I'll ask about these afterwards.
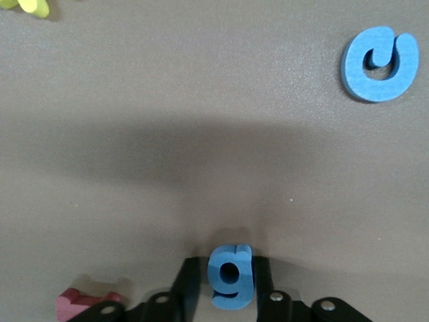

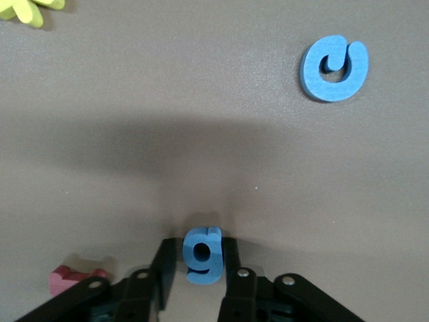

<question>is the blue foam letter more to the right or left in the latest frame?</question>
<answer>Right</answer>
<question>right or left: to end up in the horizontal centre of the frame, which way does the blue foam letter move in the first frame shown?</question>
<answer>Left</answer>
